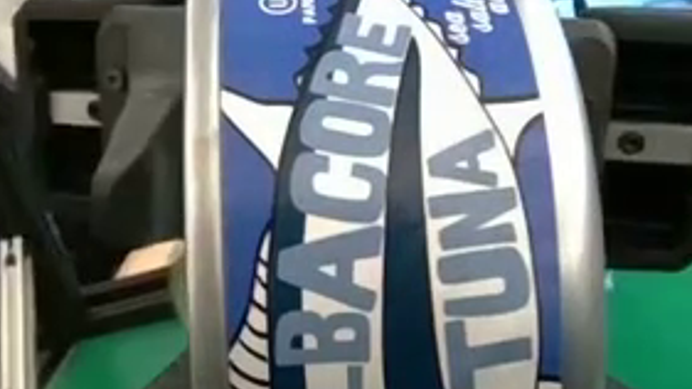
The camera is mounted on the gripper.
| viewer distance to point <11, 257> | 64 cm. |
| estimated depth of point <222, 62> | 7 cm. |
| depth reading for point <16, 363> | 60 cm. |
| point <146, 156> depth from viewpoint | 15 cm. |
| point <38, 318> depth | 65 cm. |
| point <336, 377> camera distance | 6 cm. |
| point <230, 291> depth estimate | 6 cm. |
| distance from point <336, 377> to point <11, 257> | 64 cm. |
